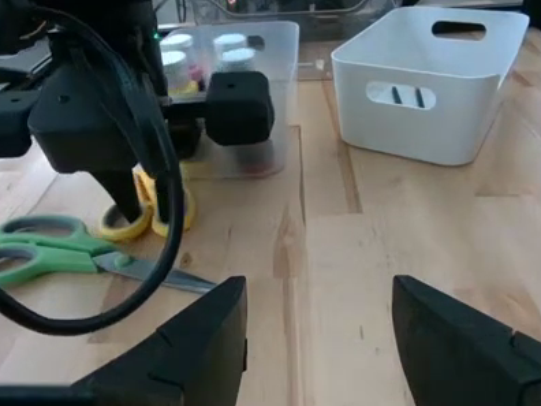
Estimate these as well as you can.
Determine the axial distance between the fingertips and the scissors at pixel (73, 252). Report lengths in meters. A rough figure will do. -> 0.19 m.
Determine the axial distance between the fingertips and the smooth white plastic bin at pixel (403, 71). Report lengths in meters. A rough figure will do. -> 0.26 m.
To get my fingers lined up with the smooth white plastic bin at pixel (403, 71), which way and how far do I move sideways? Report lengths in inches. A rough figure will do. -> It's 3 in to the right.
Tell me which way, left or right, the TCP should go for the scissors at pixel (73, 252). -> Left, that's it.
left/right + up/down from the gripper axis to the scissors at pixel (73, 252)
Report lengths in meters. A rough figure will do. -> It's 0.16 m to the left and 0.08 m down.
